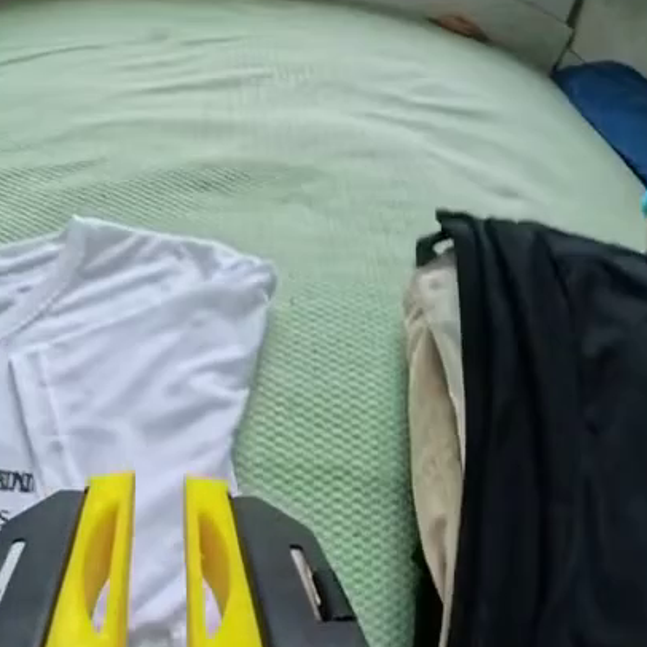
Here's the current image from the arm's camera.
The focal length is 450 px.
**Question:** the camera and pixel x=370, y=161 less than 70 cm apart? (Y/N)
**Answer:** Y.

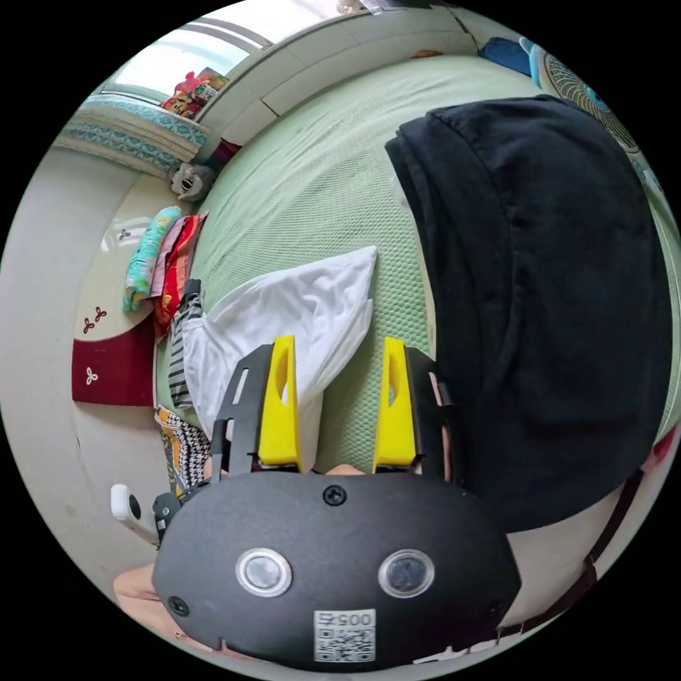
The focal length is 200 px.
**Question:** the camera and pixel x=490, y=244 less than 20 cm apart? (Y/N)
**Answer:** Y.

